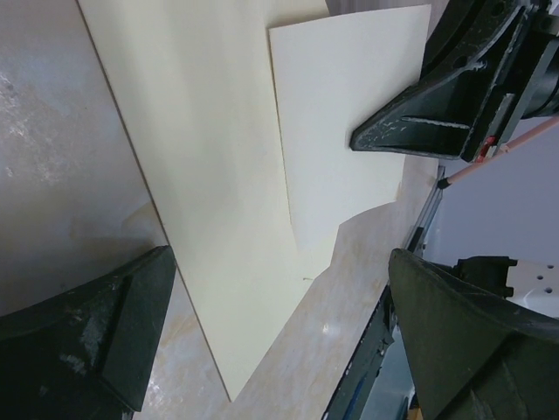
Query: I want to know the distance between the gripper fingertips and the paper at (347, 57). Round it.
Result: Roughly 13cm.
